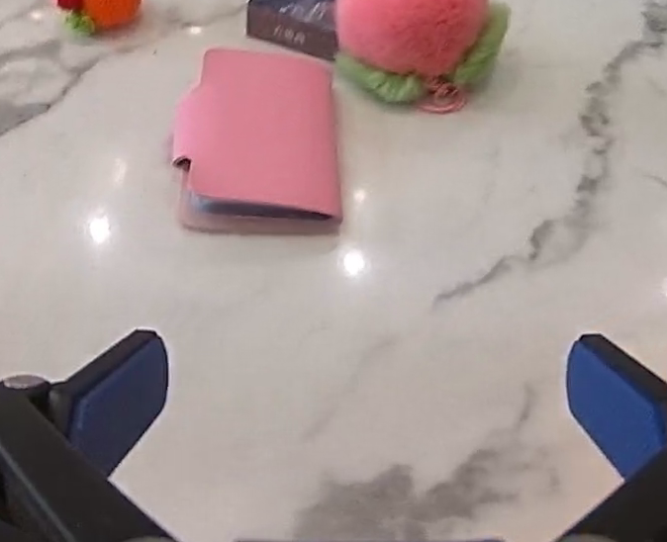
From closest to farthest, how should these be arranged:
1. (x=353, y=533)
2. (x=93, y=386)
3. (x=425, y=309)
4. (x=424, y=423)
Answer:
(x=93, y=386) < (x=353, y=533) < (x=424, y=423) < (x=425, y=309)

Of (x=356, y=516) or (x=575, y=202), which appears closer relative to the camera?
(x=356, y=516)

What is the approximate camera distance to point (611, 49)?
1.402 ft

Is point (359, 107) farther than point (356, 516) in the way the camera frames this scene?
Yes

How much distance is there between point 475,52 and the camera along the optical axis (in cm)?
36.5

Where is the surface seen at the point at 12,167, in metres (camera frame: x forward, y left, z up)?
(0.337, 0.157, 0.046)

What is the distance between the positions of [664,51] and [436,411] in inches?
11.87

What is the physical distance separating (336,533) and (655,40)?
14.59 inches

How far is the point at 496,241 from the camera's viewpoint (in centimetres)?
33.5

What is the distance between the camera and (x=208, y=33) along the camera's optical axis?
404 millimetres

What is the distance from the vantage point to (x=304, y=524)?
0.839ft

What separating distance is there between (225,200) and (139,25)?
160 mm

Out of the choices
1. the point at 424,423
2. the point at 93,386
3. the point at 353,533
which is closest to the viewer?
the point at 93,386

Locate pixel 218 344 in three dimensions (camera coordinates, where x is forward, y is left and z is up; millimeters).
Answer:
(295, 46, -30)

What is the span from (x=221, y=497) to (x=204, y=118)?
17.1cm

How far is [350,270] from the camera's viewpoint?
320 mm

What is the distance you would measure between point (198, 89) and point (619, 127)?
0.750 ft

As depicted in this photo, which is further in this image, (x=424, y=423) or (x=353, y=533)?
(x=424, y=423)

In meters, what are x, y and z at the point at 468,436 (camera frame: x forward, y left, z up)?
(0.280, -0.051, -0.065)

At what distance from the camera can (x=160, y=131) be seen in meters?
0.357

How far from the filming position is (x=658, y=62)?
1.399 feet

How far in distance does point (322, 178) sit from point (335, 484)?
5.31 inches

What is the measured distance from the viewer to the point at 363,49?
36.2 cm
